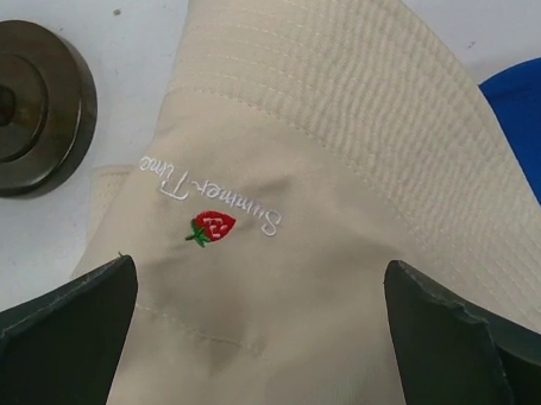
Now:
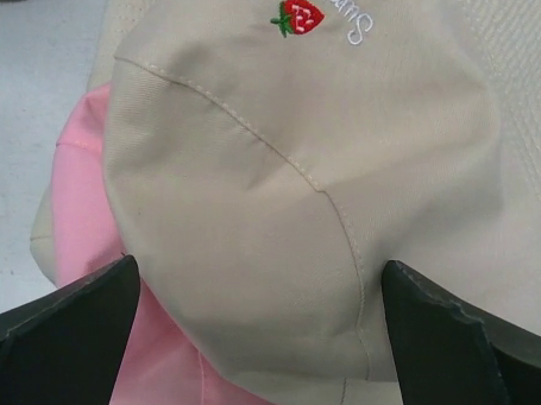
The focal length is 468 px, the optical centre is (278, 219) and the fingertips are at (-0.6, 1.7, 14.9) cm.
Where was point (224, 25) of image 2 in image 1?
[144, 254]
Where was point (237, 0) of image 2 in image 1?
[151, 230]
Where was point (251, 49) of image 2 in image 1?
[174, 265]
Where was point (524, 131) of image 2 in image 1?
[465, 271]
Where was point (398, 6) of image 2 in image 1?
[300, 196]
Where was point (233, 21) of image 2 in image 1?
[151, 248]
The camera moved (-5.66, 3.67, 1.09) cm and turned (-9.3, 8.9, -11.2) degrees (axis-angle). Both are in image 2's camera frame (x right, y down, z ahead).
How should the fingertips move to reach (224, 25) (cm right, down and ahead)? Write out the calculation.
Match in image 1: (144, 254)
Lens distortion: small
Corrected for the turn = (144, 254) rotated by (9.3, -8.9, 11.2) degrees = (63, 142)
Disparity in x = 63 - 224 = -161 px
Pixels from centre = 63 - 278 = -215 px
Depth = (focal length × move right - pixels from centre × move ahead) / disparity = (468 × (-5.66) - (-215) × 1.09) / (-161) = (-2648.88 - (-234.35)) / (-161) = -2414.53 / (-161) = 15.0 cm
Right of the camera = (x - centre x) × depth / focal length = (224 - 278) × 15.0 / 468 = -1.7 cm
Down from the camera = (y - centre y) × depth / focal length = (25 - 219) × 15.0 / 468 = -6.2 cm
Offset = (right, down, depth) - fingertips = (-1.7, -6.2, 15.0) - (-0.6, 1.7, 14.9) = (-1.1, -7.9, 0.1) cm
Between the fingers? no
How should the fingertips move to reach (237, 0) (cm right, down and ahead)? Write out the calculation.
Match in image 1: (151, 230)
Lens distortion: small
Corrected for the turn = (151, 230) rotated by (9.3, -8.9, 11.2) degrees = (75, 118)
Disparity in x = 75 - 237 = -162 px
Pixels from centre = 75 - 278 = -203 px
Depth = (focal length × move right - pixels from centre × move ahead) / disparity = (468 × (-5.66) - (-203) × 1.09) / (-162) = (-2648.88 - (-221.27)) / (-162) = -2427.61 / (-162) = 15.0 cm
Right of the camera = (x - centre x) × depth / focal length = (237 - 278) × 15.0 / 468 = -1.3 cm
Down from the camera = (y - centre y) × depth / focal length = (0 - 219) × 15.0 / 468 = -7.0 cm
Offset = (right, down, depth) - fingertips = (-1.3, -7.0, 15.0) - (-0.6, 1.7, 14.9) = (-0.7, -8.7, 0.1) cm
Between the fingers? no
